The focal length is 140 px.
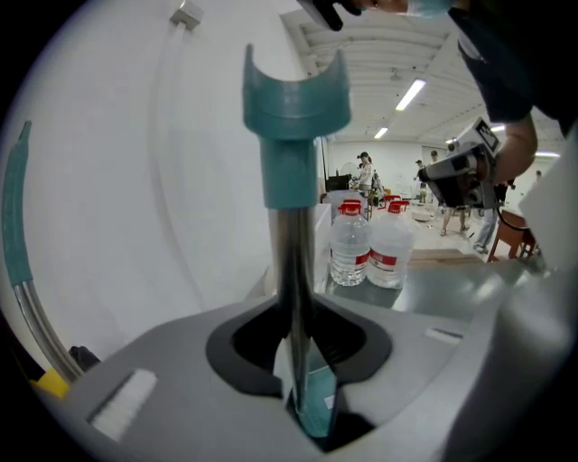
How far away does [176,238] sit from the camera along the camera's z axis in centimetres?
23.9

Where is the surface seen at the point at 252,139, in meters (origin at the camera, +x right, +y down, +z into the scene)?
(-0.150, -0.340, 0.457)

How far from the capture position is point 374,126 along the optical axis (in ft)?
13.684

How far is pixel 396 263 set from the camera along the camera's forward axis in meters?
0.647

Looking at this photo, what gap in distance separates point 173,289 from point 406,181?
7471 millimetres

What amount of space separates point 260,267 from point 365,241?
57.6 centimetres

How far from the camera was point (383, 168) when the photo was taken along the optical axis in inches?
206.38

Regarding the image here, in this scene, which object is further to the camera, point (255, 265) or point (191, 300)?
point (255, 265)

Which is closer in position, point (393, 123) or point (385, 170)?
point (393, 123)

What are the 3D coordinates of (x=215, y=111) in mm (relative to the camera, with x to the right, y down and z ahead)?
(-217, -334, 287)

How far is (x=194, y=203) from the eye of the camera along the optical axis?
27.8 centimetres

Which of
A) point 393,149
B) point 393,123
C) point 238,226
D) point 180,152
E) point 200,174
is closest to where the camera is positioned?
point 180,152

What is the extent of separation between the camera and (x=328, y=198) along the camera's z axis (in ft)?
5.406

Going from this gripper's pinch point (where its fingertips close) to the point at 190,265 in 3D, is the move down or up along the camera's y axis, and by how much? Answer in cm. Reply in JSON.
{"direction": "down", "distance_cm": 3.2}

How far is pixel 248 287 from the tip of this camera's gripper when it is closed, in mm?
419

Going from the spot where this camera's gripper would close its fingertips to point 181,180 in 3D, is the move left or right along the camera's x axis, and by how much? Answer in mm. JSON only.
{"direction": "left", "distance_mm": 247}

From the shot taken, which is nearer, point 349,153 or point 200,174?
point 200,174

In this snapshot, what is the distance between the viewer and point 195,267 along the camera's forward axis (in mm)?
279

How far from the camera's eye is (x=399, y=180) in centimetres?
503.3

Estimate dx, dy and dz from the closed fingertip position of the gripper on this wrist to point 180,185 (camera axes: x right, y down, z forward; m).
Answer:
(-0.249, -0.146, 0.130)

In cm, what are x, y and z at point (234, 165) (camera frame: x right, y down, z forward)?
(-18.0, -19.7, 38.8)

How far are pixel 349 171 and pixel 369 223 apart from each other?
12.464 feet

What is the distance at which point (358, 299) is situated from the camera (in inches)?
27.92

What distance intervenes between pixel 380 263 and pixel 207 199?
0.870 m

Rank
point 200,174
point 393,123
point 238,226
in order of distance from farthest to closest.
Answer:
point 393,123 → point 238,226 → point 200,174

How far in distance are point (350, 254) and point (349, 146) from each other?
6.760 metres

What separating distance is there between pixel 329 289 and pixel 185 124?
39.39 inches
